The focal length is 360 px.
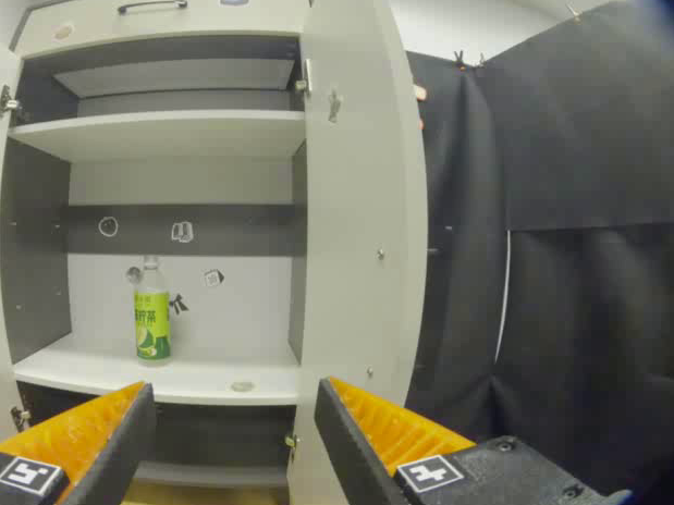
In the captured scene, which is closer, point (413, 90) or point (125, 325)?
point (413, 90)

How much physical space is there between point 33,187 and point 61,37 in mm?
303

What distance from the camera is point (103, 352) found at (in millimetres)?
493

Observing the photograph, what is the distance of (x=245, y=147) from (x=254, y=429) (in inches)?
25.43

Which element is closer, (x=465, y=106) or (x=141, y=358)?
(x=141, y=358)

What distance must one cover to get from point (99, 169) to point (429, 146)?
0.995 m

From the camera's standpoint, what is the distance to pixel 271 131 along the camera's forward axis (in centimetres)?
48.7

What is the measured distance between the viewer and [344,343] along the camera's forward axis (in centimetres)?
31.9

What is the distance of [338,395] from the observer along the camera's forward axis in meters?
0.132

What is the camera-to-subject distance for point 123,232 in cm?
56.2

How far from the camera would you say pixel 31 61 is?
314 millimetres

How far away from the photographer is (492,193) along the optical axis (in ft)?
3.788

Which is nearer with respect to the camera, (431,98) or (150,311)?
(150,311)

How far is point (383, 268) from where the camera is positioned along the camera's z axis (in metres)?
0.245

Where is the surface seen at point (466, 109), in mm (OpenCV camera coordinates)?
(523, -577, 1143)

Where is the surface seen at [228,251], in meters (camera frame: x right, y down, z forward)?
(-0.197, -0.001, 0.613)

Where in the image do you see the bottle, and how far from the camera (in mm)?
(151, 313), 499 mm

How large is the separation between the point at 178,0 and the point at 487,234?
1148 millimetres
